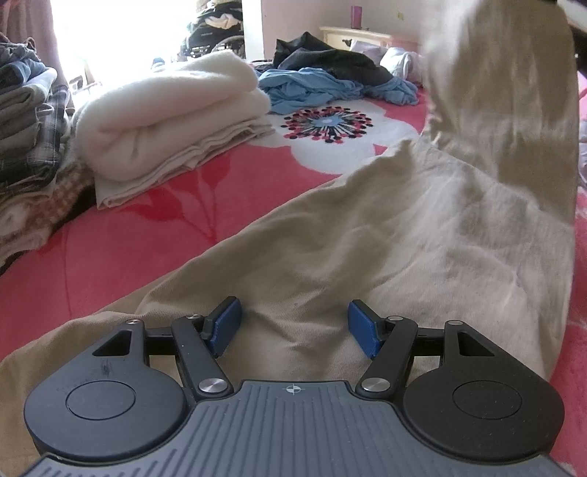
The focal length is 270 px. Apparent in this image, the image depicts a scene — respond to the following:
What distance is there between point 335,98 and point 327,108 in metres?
0.043

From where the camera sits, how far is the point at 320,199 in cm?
19.1

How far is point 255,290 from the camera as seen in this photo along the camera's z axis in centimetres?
15.4

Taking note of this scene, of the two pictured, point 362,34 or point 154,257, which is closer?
point 154,257

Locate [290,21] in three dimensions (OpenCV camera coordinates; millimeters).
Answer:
(-29, -1339, 1279)

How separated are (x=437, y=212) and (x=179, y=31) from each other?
224.4 cm

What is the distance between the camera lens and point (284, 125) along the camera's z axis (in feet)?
1.126

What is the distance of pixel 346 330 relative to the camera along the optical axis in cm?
13.5

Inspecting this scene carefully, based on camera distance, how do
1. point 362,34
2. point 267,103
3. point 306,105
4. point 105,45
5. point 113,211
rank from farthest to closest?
point 105,45 > point 362,34 > point 306,105 > point 267,103 > point 113,211

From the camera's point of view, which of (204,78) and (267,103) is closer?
(204,78)

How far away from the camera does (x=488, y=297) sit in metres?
0.137

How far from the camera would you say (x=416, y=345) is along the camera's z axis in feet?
0.292

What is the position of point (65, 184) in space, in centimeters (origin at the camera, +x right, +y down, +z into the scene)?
(-23.3, -5.8, 20.3)

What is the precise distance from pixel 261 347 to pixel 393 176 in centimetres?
17.4

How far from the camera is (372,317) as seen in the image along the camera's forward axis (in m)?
0.111

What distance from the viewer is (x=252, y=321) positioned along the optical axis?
14.2 cm

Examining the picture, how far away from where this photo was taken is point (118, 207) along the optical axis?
233mm

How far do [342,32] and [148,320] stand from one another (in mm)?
1689

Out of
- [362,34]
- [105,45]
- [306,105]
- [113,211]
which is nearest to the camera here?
[113,211]

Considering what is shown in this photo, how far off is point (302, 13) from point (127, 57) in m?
1.395

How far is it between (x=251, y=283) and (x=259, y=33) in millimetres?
1745

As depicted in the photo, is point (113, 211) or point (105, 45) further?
point (105, 45)

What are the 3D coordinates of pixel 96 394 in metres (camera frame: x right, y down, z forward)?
(-0.051, 0.039, 0.049)
